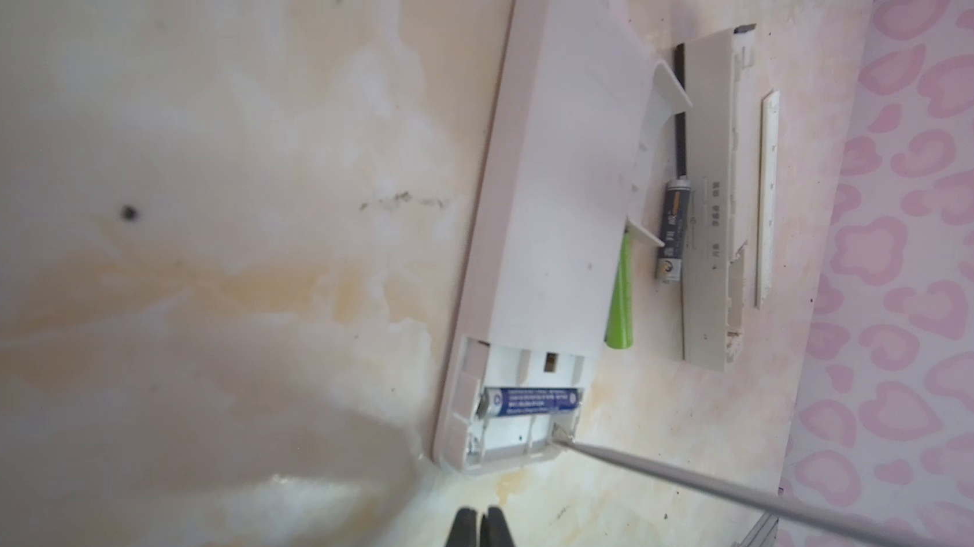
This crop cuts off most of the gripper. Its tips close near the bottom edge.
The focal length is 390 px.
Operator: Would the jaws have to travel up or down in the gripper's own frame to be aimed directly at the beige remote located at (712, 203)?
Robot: To aim directly at the beige remote located at (712, 203), the end effector must shift, in its own frame, up.
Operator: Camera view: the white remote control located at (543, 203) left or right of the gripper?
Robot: Relative to the end effector, the white remote control located at (543, 203) falls on the right.
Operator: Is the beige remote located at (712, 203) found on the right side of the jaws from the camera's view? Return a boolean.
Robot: true
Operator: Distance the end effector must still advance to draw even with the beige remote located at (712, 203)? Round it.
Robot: Along the gripper's pointing direction, the beige remote located at (712, 203) lies ahead of the fingertips by 5 in.
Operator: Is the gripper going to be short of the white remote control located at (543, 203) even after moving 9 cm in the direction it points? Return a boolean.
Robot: false
